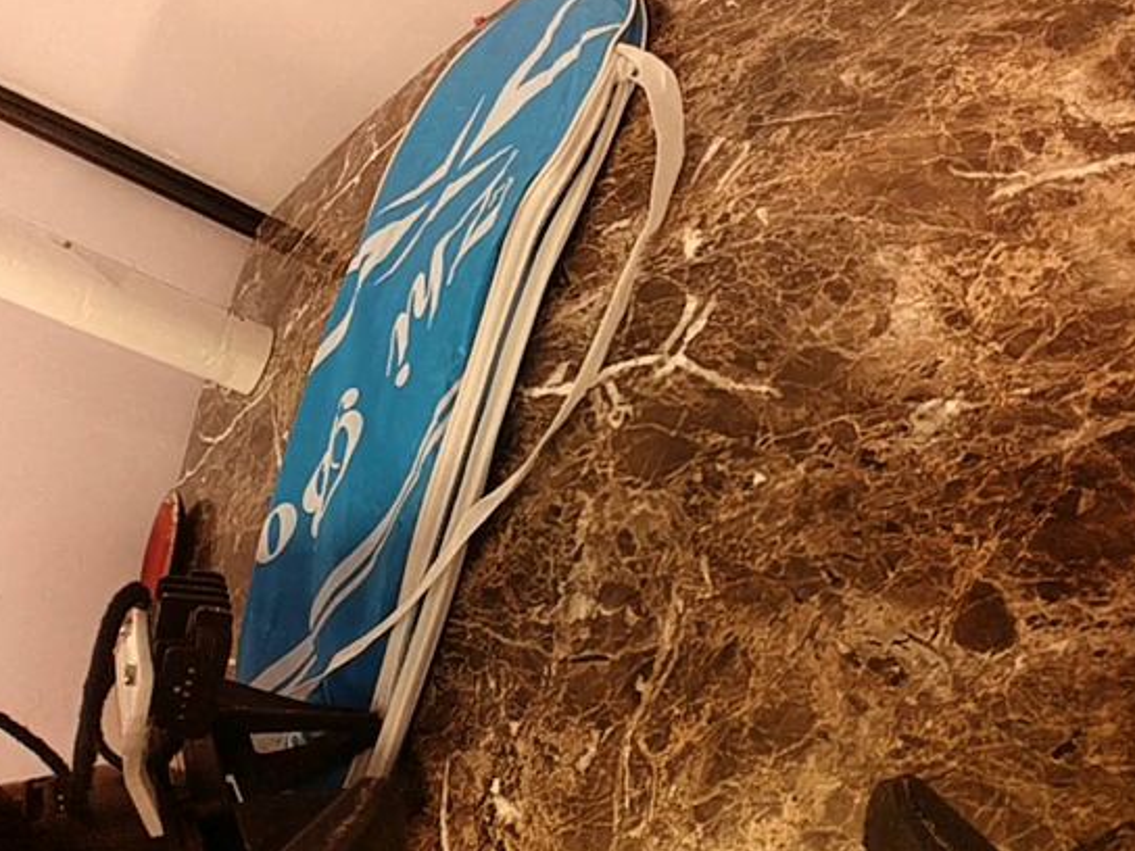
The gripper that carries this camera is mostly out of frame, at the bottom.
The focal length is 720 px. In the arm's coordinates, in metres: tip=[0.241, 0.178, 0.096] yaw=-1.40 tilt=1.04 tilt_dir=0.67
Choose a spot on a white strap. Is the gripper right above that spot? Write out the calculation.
White strap: at (649, 74)
Going straight down, the gripper lands at: (869, 781)
Offset right in the image ≈ -0.050 m
Offset up in the image ≈ 0.279 m
Image right, in the arm's axes = (cos(yaw), sin(yaw)) = (cos(-1.40), sin(-1.40)) = (0.170, -0.985)
Image up, in the arm's axes = (-sin(yaw), cos(yaw)) = (0.985, 0.170)
Move = offset right · image right + offset up · image up = -0.050 · (0.170, -0.985) + 0.279 · (0.985, 0.170) = (0.266, 0.097) m
New position = tip + move = (0.241, 0.178) + (0.266, 0.097) = (0.507, 0.275) m
Length of the move = √(0.266² + 0.097²) = 0.283 m
Lined up (within 0.02 m)? 0.283 ≥ 0.02, so no
